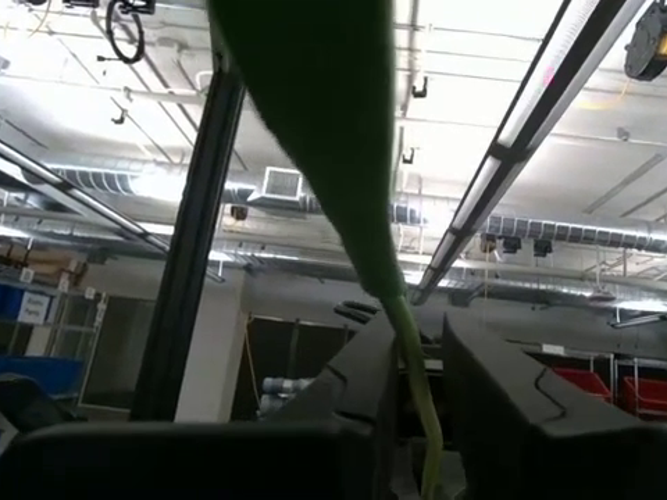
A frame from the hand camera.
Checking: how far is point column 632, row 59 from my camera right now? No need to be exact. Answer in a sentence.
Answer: Point column 632, row 59 has a depth from the camera of 92 in.
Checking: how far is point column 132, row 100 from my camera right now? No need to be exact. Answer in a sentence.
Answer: Point column 132, row 100 has a depth from the camera of 141 in.
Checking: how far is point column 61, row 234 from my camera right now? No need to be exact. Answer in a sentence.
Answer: Point column 61, row 234 has a depth from the camera of 191 in.
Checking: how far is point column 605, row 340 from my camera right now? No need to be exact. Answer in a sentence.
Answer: Point column 605, row 340 has a depth from the camera of 179 in.
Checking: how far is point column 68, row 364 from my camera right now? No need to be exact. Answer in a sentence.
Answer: Point column 68, row 364 has a depth from the camera of 159 in.
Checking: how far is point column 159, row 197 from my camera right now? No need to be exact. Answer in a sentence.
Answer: Point column 159, row 197 has a depth from the camera of 165 in.
